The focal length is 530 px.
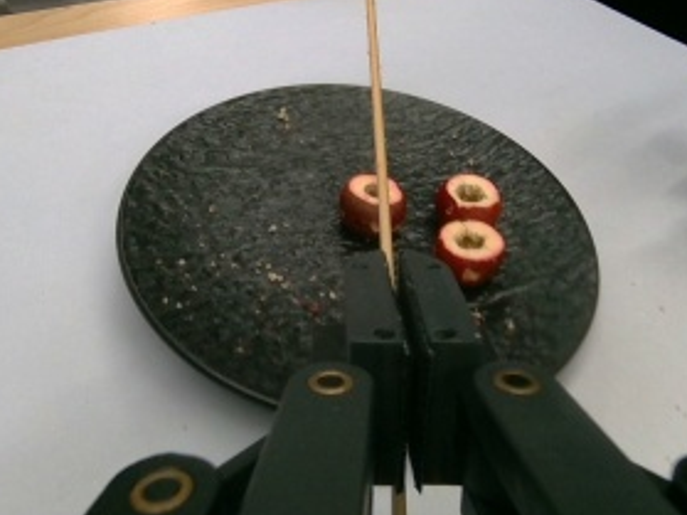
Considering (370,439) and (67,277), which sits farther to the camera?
(67,277)

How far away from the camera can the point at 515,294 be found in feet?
0.745

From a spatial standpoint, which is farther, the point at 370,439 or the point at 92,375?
the point at 92,375

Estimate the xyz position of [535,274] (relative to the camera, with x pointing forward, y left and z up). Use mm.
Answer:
(234, -84, -8)

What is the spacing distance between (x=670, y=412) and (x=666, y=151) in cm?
20.4

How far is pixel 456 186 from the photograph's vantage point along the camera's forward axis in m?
0.250

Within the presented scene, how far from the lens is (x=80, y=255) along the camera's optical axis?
0.755 feet

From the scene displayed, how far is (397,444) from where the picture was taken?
8.0 centimetres

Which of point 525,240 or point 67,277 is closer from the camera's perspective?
point 67,277

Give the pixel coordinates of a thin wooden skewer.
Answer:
(377,131)

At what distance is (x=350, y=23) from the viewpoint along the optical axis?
41.9 cm

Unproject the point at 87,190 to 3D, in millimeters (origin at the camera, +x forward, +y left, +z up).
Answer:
(258, 125, 32)

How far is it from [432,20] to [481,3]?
0.232 ft

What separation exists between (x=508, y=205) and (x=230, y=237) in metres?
0.136

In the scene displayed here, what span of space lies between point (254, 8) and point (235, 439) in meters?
0.347

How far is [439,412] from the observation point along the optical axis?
78 millimetres

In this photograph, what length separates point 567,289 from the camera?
0.225 m

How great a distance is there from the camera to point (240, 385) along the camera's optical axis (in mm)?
172
